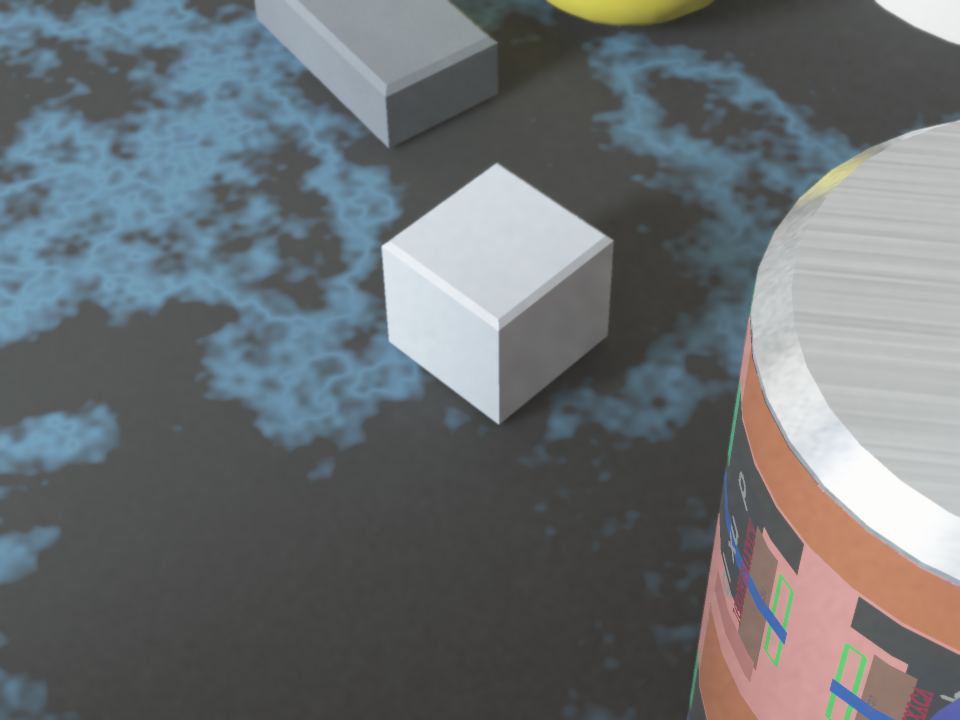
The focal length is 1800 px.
**Question:** distance from camera to the block at pixel <498, 291>?
A: 444 mm B: 311 mm
**Answer:** B

**Question:** Of the spot at <918, 359> and the spot at <86, 457>, is the latter farther from the camera?
A: No B: Yes
**Answer:** B

**Question:** For this image, determine the depth of the spot at <318, 68>.
A: 176 mm B: 81 mm C: 385 mm D: 37 mm
**Answer:** C

**Question:** Estimate the distance between the camera and the spot at <748, 446>.
A: 95 mm B: 43 mm C: 207 mm D: 453 mm
**Answer:** C

**Question:** For this image, determine the depth of the spot at <691, 621>.
A: 301 mm B: 167 mm
**Answer:** A

**Question:** what depth is the spot at <842, 376> at
A: 129 mm B: 192 mm C: 425 mm D: 286 mm
**Answer:** B

**Question:** Distance of the spot at <687, 21> from camera < 500 mm?
A: No B: Yes
**Answer:** B

**Question:** What's the spatial distance between the spot at <842, 376> and the block at pixel <498, 291>?
A: 52 mm B: 125 mm C: 81 mm D: 34 mm
**Answer:** B

